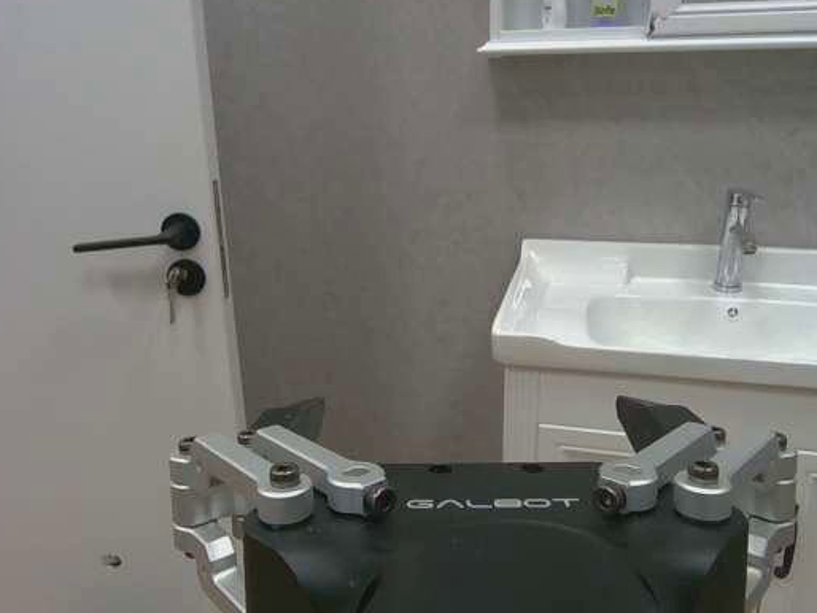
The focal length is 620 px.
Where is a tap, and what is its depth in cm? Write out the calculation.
Location: (739, 242)
Edges: (732, 292), (745, 191)
Size in the image = √((745 - 732)² + (292 - 191)²) = 102 px
True size ≈ 19.0 cm
Distance = focal length × true size / size in the image = 620 × 19.0 / 102 = 115.5 cm
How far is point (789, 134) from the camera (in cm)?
113.6
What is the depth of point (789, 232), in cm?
118.0
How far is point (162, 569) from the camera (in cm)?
97.3
